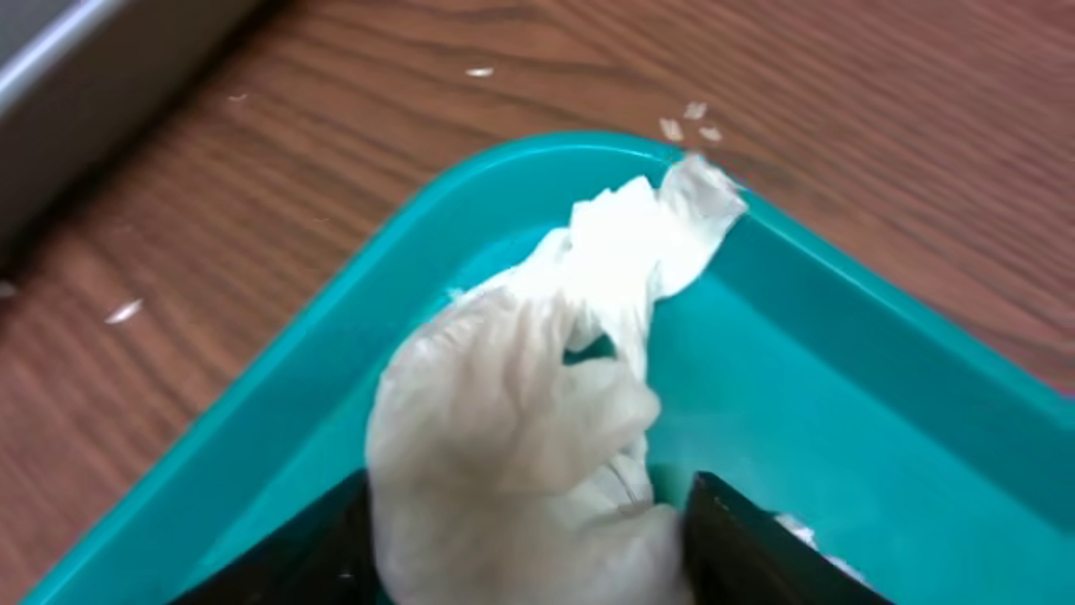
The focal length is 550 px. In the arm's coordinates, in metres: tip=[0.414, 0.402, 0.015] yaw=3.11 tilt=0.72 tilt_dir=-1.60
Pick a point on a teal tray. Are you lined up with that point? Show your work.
Teal tray: at (845, 405)
Where the gripper would land if lowered vertically: (531, 500)
Gap right in the image ≈ 0.067 m
Gap up in the image ≈ 0.018 m
Image right, in the arm's axes = (cos(yaw), sin(yaw)) = (cos(3.11), sin(3.11)) = (-1.000, 0.032)
Image up, in the arm's axes = (-sin(yaw), cos(yaw)) = (-0.032, -1.000)
Move = gap right × image right + gap up × image up = 0.067 × (-1.000, 0.032) + 0.018 × (-0.032, -1.000) = (-0.068, -0.016) m
Target = tip + move = (0.414, 0.402) + (-0.068, -0.016) = (0.346, 0.386) m
Distance to move = √((-0.068)² + (-0.016)²) = 0.070 m
Lined up (within 0.02 m)? 0.070 ≥ 0.02, so no
